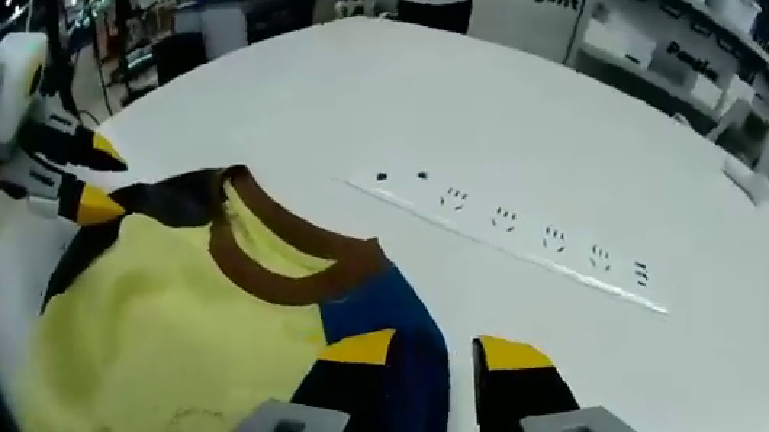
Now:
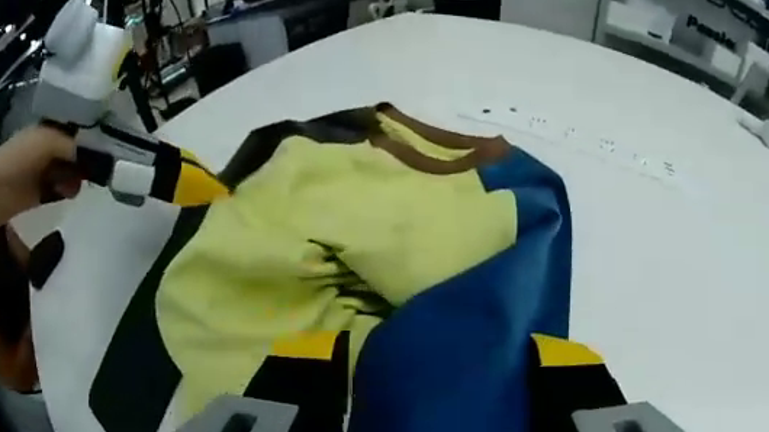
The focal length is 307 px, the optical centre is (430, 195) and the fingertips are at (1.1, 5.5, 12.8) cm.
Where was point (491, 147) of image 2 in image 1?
[354, 261]
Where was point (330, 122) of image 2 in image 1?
[183, 188]
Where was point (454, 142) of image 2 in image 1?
[313, 244]
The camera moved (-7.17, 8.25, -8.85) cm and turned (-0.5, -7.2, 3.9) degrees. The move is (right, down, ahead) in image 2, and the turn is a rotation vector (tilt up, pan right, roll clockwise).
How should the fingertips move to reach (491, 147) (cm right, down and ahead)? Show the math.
Same point in image 1: (354, 261)
Lens distortion: small
With the camera's turn undone = (354, 261) rotated by (0.5, 7.2, -3.9) degrees = (398, 260)
Parallax in y = 260 − 147 = 113 px
Pixels from centre = 260 − 195 = 65 px
Depth = (focal length × move down − pixels from centre × move ahead) / parallax = (307 × 8.25 − 65 × (-8.85)) / 113 = (2532.75 − (-575.25)) / 113 = 3108 / 113 = 27.5 cm
Right of the camera ≈ 5.6 cm
Down from the camera ≈ -4.4 cm
From the fingertips = (right, down, depth) − fingertips = (5.6, -4.4, 27.5) − (1.1, 5.5, 12.8) = (4.5, -9.9, 14.7) cm
Between the fingers? no
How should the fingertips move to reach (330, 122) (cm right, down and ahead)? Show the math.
Same point in image 1: (183, 188)
Lens distortion: too large to triangulate
Estimated depth ≈ 30.2 cm
Right of the camera ≈ -10.4 cm
Down from the camera ≈ -7.6 cm
From the fingertips = (right, down, depth) − fingertips = (-10.4, -7.6, 30.2) − (1.1, 5.5, 12.8) = (-11.5, -13.1, 17.4) cm
Between the fingers? no
